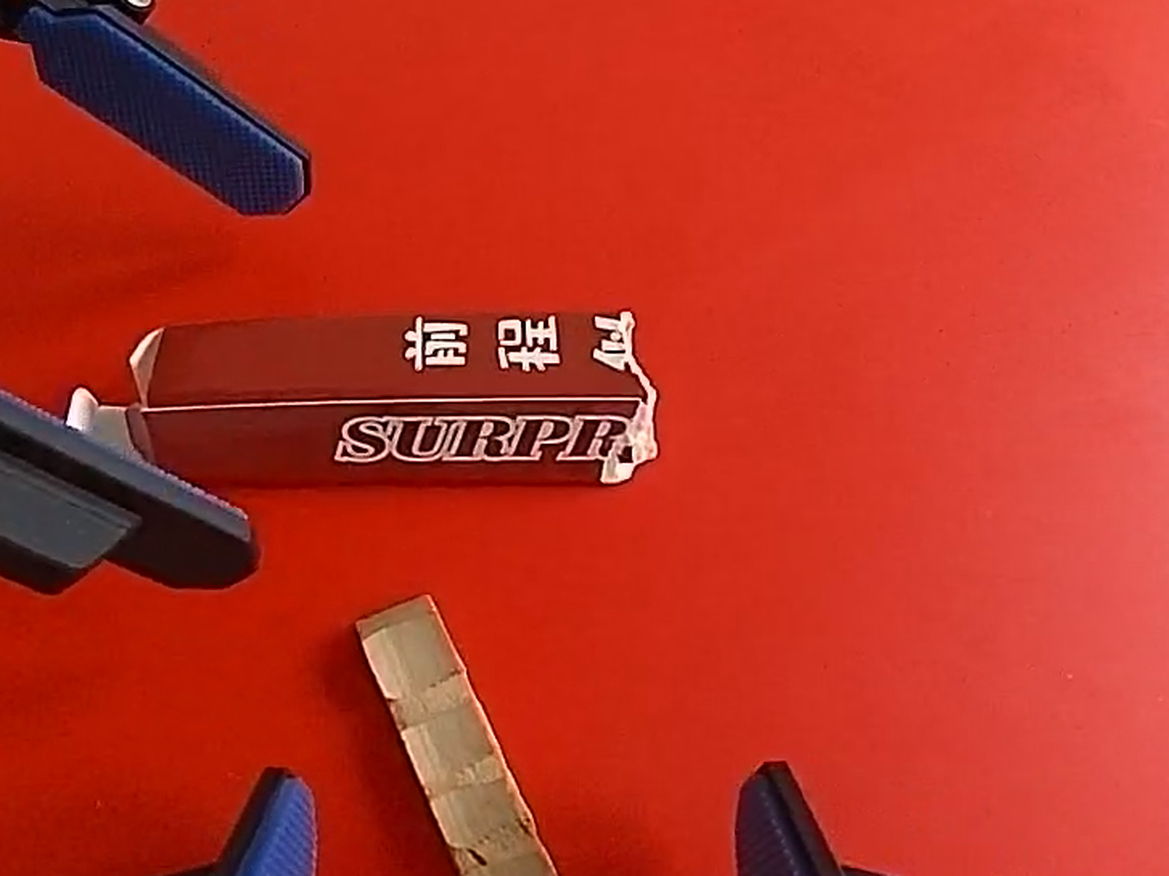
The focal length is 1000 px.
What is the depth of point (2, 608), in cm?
15.0
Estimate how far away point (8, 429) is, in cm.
10.1
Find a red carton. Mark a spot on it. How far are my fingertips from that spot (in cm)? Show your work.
Where the fingertips would meet: pixel (528, 824), depth ≈ 12.9 cm
Red carton: pixel (401, 421), depth ≈ 14.9 cm
Ahead = object depth - fingertip depth = 14.9 - 12.9 = 2.0 cm
Right of the fingertips ≈ -1.9 cm
Down from the fingertips ≈ -5.6 cm
Straight-line distance = sqrt(ahead^2 + right^2 + down^2) = sqrt(2.0^2 + (-1.9)^2 + (-5.6)^2) = 6.2 cm
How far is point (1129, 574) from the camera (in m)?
0.149
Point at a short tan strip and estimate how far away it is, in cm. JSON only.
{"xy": [476, 801], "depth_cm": 13.1}
